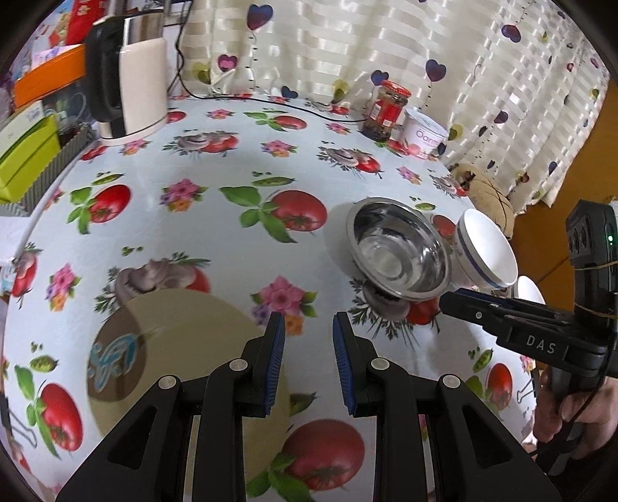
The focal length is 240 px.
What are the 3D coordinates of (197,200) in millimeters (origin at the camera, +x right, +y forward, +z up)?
(-125, 246, 67)

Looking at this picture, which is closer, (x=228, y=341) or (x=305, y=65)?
(x=228, y=341)

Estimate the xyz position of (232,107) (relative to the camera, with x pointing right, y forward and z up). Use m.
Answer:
(-0.158, 0.411, 0.323)

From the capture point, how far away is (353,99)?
0.49 meters

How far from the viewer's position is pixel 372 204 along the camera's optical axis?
251mm

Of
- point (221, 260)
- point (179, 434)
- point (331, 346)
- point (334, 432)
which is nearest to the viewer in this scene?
point (179, 434)

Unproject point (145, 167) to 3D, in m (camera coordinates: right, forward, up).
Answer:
(-0.225, 0.257, 0.128)

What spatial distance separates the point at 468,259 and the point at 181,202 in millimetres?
328

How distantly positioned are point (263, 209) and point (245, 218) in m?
0.03

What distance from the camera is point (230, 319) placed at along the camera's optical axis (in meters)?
0.16

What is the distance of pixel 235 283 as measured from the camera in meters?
0.20

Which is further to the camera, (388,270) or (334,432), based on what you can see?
(388,270)

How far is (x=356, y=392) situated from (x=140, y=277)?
208mm

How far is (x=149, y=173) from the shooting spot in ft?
0.83

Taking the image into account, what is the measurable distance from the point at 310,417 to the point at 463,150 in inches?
31.45

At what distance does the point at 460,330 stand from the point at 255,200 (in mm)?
291

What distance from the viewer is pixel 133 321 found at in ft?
0.44

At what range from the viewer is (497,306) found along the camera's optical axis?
0.12m

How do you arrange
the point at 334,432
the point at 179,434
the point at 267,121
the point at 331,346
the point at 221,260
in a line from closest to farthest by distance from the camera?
the point at 179,434, the point at 334,432, the point at 331,346, the point at 221,260, the point at 267,121

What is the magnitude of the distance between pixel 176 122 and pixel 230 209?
267 millimetres

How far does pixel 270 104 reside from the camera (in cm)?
45.0

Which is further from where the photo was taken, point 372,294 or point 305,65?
point 305,65

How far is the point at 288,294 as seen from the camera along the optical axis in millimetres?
212
